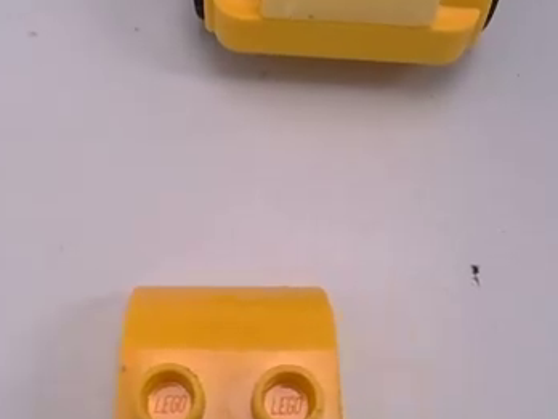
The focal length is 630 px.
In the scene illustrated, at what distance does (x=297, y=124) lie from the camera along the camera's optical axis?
0.133 meters

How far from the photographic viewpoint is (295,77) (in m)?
0.139

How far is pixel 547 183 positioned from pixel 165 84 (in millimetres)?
81

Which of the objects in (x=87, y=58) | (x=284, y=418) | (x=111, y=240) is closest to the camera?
(x=284, y=418)

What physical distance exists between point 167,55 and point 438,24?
0.190ft

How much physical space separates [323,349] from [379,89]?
0.069 m

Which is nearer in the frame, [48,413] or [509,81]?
[48,413]

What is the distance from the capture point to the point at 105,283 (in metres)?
0.114

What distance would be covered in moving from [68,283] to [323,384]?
0.176ft

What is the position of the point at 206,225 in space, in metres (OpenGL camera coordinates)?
(-0.014, -0.003, -0.121)

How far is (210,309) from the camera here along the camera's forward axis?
0.306 ft

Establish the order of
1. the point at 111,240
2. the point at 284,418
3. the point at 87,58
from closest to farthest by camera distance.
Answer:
the point at 284,418, the point at 111,240, the point at 87,58

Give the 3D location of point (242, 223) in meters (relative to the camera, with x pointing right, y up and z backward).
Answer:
(-0.007, -0.003, -0.121)

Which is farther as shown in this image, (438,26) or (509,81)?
(509,81)

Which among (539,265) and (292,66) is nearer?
(539,265)

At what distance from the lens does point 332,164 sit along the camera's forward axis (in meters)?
0.129

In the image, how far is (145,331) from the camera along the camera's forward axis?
8.9 centimetres

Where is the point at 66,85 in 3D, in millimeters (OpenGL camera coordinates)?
(-47, 27, -135)

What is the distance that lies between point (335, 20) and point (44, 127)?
6.3 centimetres

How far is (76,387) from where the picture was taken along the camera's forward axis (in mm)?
104

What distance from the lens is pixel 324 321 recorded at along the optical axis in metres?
0.092

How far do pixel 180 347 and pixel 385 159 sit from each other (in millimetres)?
63

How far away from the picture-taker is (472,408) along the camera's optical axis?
0.107m
